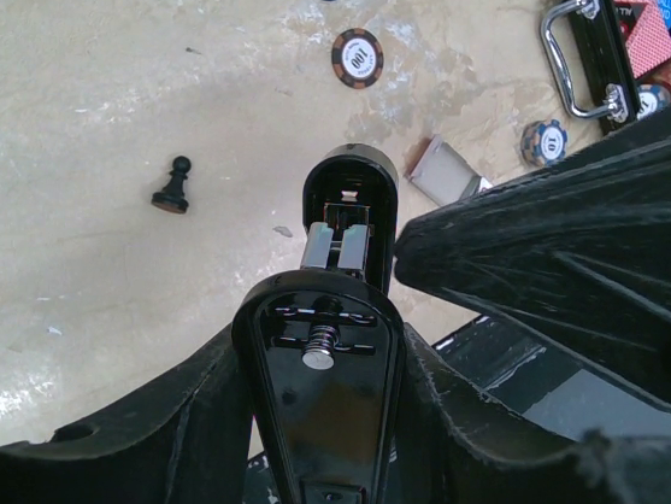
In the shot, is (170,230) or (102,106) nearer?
(102,106)

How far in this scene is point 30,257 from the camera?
0.285m

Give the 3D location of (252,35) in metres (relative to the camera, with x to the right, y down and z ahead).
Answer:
(-0.051, -0.134, 0.319)

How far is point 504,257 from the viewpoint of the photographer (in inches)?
4.52

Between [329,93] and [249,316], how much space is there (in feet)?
0.862

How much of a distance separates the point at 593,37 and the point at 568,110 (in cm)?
6.1

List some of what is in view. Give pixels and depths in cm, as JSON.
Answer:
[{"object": "stapler", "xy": [322, 411], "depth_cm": 12.9}, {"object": "silvery magazine", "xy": [352, 248], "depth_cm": 12.8}, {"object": "black pawn", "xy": [175, 187], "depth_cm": 30.2}]

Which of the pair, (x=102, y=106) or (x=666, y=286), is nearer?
(x=666, y=286)

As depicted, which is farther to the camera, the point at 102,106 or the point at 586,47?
the point at 586,47

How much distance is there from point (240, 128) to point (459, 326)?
0.801 feet

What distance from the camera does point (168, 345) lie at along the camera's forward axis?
1.074 ft

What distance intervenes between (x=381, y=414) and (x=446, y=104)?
31.7cm

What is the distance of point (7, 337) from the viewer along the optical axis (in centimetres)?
28.6

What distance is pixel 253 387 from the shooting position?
0.125 m

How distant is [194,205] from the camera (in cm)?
32.0

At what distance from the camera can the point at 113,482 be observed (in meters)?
0.051

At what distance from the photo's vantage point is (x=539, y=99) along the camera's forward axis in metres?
0.437

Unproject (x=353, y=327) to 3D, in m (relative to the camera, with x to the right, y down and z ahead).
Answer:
(0.004, 0.016, 0.114)
